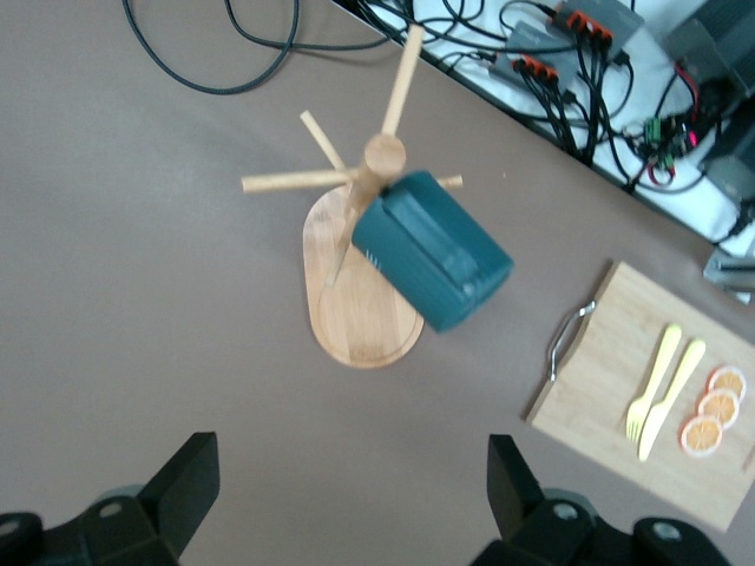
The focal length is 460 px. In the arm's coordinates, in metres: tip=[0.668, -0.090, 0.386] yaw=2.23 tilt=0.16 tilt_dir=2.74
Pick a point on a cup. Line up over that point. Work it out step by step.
Cup: pixel (432, 250)
Going straight down, the gripper lands at: (327, 338)
Offset right in the image: about 0.061 m
Offset up in the image: about 0.085 m
Image right, in the arm's axes = (cos(yaw), sin(yaw)) = (cos(2.23), sin(2.23)) = (-0.612, 0.790)
Image up, in the arm's axes = (-sin(yaw), cos(yaw)) = (-0.790, -0.612)
Move = offset right * image right + offset up * image up = 0.061 * (-0.612, 0.790) + 0.085 * (-0.790, -0.612) = (-0.104, -0.004) m
New position = tip + move = (0.668, -0.090) + (-0.104, -0.004) = (0.564, -0.094) m
Length of the move = sqrt((-0.104)^2 + (-0.004)^2) = 0.104 m
Already lined up (within 0.02 m)? 0.104 >= 0.02, so no
